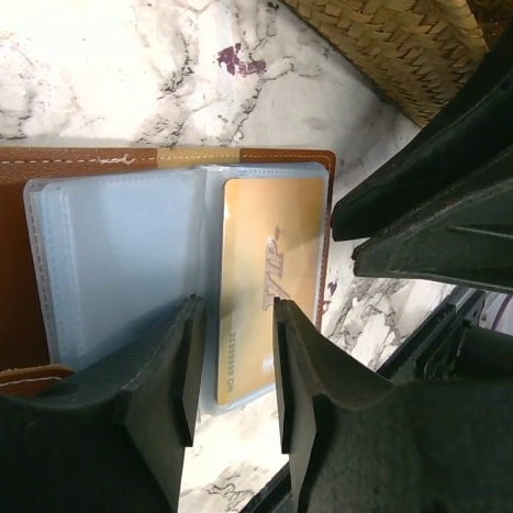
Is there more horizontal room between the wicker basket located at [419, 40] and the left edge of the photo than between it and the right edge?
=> yes
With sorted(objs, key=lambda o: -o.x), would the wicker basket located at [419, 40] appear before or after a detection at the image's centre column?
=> before
